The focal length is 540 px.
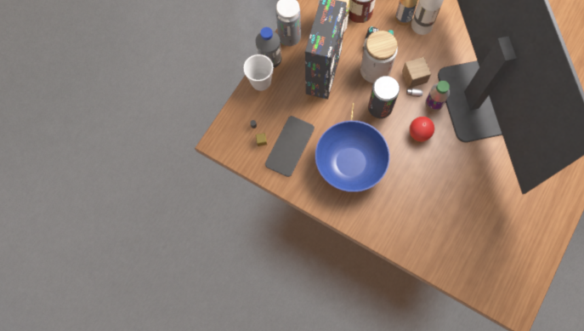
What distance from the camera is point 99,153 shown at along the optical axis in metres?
2.202

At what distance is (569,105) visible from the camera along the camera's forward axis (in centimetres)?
98.9

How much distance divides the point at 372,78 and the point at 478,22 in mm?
294

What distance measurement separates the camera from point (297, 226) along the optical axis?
82.12 inches

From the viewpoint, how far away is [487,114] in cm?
140.4

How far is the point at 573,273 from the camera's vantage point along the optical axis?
1.997 metres

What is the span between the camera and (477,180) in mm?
1361

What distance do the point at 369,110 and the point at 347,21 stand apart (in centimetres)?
25.1

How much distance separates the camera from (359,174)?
54.02 inches

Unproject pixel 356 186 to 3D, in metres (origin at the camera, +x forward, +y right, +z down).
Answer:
(1.340, 0.161, 0.053)

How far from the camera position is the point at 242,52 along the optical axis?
7.614 ft

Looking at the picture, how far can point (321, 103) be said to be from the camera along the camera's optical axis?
1438 millimetres

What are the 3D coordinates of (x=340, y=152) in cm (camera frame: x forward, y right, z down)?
(139.1, 12.5, -3.3)

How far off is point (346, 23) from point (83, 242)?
51.99 inches

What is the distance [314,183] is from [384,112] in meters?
0.256

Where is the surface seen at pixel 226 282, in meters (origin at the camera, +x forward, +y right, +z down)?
(2.031, -0.245, 0.437)

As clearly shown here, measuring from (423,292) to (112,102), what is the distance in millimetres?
1458

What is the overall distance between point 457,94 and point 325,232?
0.851 meters
